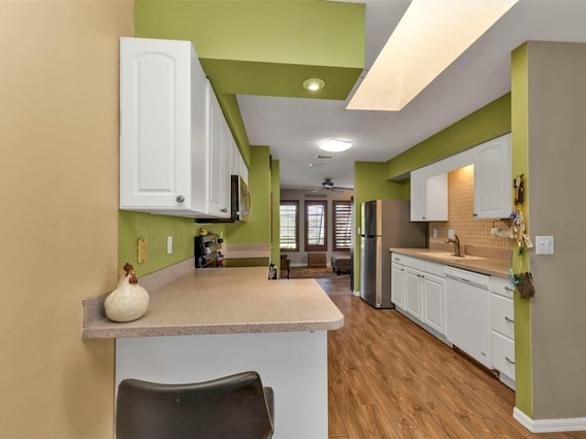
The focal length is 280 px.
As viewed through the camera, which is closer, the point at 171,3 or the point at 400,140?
the point at 171,3

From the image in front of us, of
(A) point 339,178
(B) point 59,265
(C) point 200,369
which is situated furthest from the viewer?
(A) point 339,178

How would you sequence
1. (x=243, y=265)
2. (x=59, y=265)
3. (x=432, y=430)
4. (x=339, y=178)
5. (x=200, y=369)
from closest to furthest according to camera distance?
(x=59, y=265) → (x=200, y=369) → (x=432, y=430) → (x=243, y=265) → (x=339, y=178)

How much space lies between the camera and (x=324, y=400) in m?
1.30

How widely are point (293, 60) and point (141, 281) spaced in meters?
1.40

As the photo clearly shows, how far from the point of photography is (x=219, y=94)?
1861mm

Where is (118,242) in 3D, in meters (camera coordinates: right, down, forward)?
(-0.79, 0.11, 1.31)

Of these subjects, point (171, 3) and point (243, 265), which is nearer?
point (171, 3)

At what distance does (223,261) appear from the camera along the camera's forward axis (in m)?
3.33

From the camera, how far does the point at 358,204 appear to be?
16.8 feet

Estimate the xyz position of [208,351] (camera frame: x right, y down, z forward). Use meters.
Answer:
(-0.37, 0.58, 1.26)

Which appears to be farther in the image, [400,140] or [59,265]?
[400,140]

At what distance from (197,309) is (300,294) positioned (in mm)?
525

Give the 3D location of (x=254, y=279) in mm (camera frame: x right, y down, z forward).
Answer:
(-265, 420, 1978)

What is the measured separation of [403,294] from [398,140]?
2115mm

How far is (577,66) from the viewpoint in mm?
1768

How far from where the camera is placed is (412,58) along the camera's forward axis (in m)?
2.41

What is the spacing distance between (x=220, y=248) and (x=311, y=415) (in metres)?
2.21

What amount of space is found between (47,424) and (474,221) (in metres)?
3.88

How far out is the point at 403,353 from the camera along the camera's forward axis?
2.80m

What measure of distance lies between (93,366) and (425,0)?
2562 millimetres

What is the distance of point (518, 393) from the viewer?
1847mm

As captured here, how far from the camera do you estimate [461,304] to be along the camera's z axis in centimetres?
266
